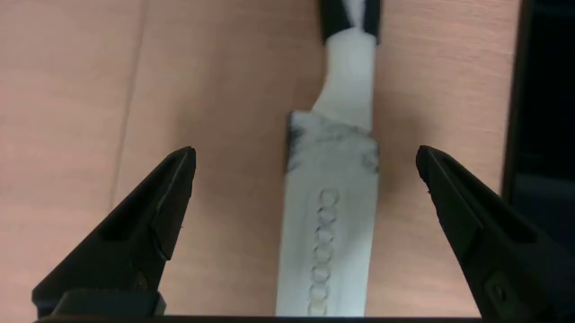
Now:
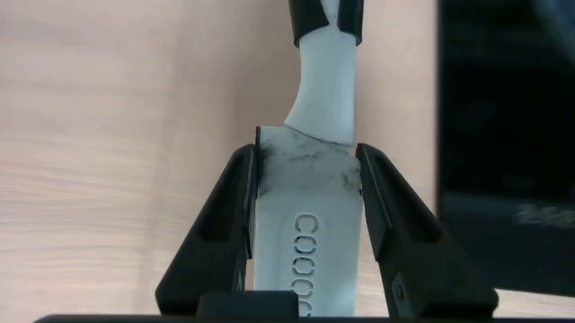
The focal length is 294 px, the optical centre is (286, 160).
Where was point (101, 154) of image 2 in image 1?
[32, 99]
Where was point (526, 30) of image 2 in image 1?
out of view
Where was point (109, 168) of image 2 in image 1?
[44, 118]
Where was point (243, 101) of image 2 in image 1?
[230, 30]
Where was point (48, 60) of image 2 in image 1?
out of view
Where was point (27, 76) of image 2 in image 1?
out of view
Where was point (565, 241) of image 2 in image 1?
out of view
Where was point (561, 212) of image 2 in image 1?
out of view
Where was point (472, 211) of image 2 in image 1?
[531, 189]
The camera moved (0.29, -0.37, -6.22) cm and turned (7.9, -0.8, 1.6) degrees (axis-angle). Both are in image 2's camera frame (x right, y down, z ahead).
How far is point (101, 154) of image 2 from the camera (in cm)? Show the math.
In image 1: (32, 99)
Lens distortion: small
With the camera's turn undone = (32, 99) rotated by (-7.9, 0.8, -1.6) degrees = (42, 148)
Shift in x = 42 - 101 = -59 px
Pixels from centre = 42 - 286 = -244 px
Depth = (focal length * move right - pixels from centre * move ahead) / shift = (294 * 0.29 - (-244) * (-6.22)) / (-59) = (85.26 - 1517.68) / (-59) = -1432.42 / (-59) = 24.3 cm
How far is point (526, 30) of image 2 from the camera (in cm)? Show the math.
In image 1: out of view, so can't triangulate
Estimated depth ~ 25.5 cm
